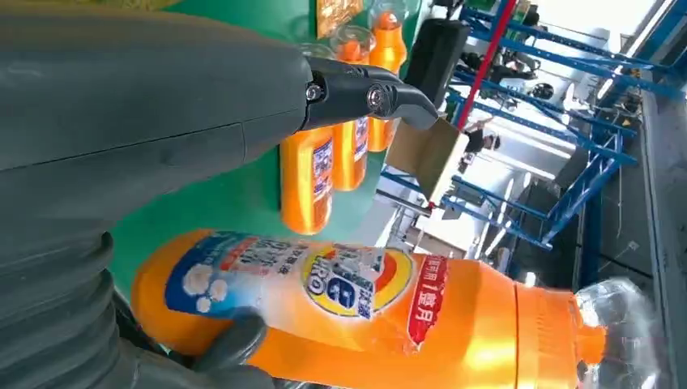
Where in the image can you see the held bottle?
(364,300)

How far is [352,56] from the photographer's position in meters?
0.465
